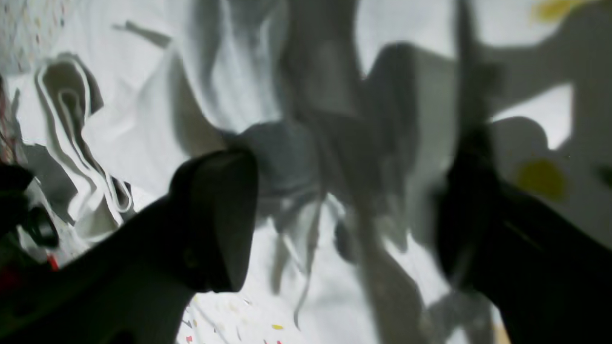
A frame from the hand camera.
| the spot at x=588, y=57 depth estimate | 86 mm |
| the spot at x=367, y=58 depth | 105 mm |
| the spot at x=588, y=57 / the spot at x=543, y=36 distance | 15 mm |
